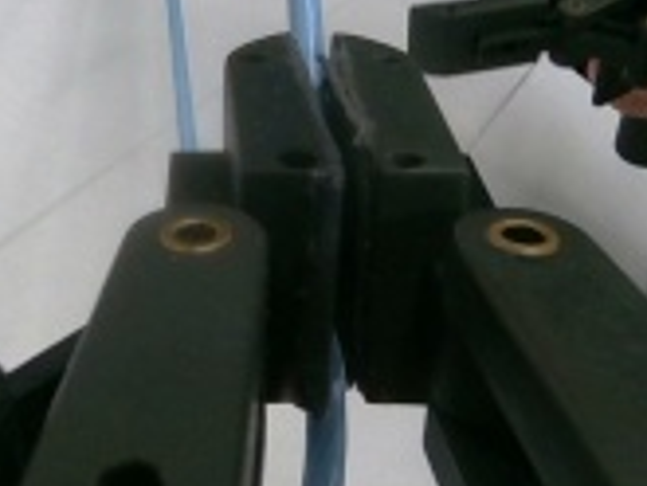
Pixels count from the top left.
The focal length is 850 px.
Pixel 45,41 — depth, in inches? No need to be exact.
12 inches

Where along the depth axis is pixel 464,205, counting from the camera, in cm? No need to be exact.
9 centimetres

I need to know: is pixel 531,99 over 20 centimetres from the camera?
yes

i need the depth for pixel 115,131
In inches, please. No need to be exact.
12 inches

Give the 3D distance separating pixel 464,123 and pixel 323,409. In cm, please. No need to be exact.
32 centimetres

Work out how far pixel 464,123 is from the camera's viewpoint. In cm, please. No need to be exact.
41 centimetres

